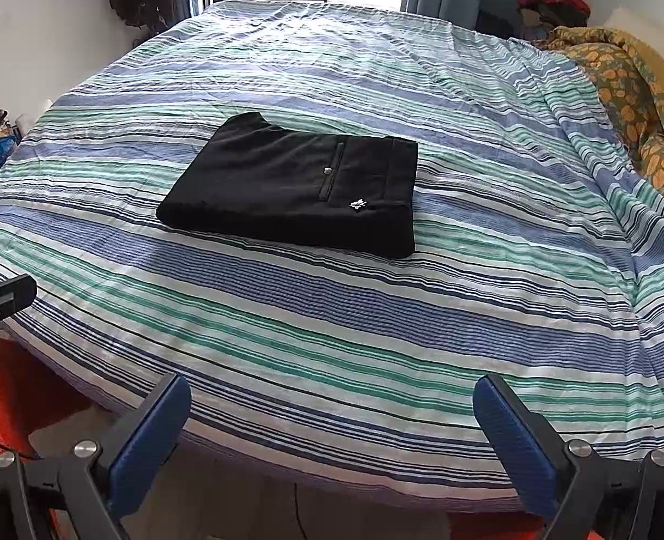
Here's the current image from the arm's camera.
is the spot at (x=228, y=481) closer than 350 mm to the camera No
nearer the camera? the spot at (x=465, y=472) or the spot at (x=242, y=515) Looks like the spot at (x=465, y=472).
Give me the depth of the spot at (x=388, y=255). I'd say 398 mm.
